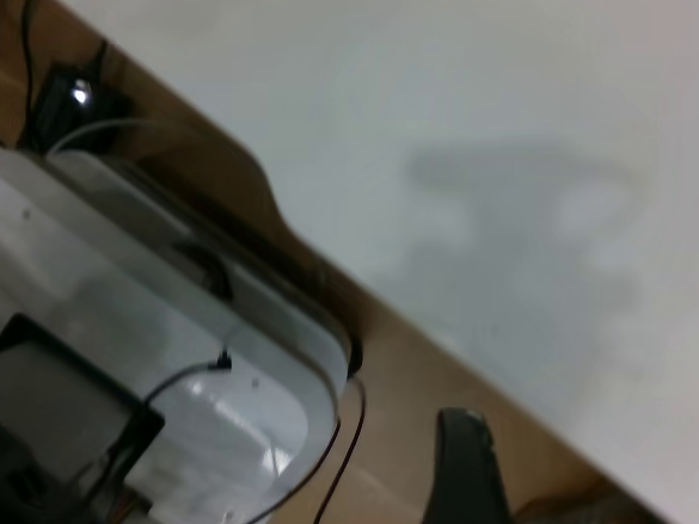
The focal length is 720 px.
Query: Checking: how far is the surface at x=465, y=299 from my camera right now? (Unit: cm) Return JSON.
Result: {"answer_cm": 48.1}
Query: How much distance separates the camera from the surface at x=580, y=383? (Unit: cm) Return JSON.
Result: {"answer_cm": 48.2}
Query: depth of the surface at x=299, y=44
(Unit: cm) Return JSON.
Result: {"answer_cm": 46.8}
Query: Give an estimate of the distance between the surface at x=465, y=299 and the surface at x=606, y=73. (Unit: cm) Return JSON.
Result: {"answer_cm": 16.5}
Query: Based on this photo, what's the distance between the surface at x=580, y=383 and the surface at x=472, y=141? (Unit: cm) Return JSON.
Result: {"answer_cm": 17.4}
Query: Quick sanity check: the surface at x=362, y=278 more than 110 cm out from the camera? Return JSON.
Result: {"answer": false}
